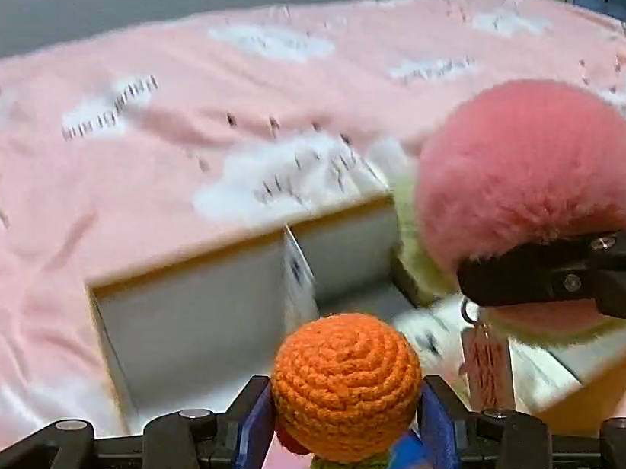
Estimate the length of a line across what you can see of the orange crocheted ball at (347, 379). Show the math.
Physical size ~ 4.0 cm
Opposite edges: (307, 454), (381, 320)
Size in pixels = sqrt((381 - 307)**2 + (454 - 320)**2) = 153 px
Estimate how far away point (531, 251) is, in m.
0.162
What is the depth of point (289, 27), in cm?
110.0
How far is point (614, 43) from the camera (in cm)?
103.5
